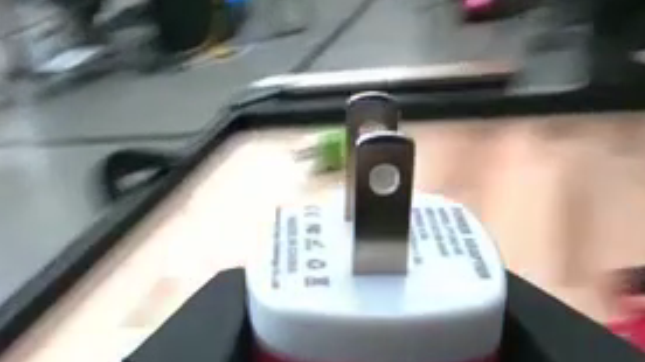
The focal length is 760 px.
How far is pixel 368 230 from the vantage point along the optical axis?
8.5 centimetres

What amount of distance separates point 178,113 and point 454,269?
12.089 feet

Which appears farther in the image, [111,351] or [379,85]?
[379,85]

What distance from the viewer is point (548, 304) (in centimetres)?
9.2

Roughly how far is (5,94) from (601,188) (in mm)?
4436

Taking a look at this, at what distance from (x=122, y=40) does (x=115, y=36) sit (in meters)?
0.049

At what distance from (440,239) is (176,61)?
4566 millimetres

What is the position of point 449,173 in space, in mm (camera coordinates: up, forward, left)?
(6, 602, -100)

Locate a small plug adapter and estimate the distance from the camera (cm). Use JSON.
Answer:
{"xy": [377, 349], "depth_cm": 8.1}

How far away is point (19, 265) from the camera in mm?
2470

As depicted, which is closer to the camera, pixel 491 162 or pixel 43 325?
pixel 43 325

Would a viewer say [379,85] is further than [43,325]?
Yes

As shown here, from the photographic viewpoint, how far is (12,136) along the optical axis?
379.9 cm

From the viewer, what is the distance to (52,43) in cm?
435.3

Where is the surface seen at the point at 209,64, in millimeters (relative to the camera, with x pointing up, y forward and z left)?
(685, 4406, 667)

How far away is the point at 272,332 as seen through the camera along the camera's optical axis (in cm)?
8.3

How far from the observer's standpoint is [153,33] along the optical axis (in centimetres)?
445.4

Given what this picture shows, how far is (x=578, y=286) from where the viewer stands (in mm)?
436
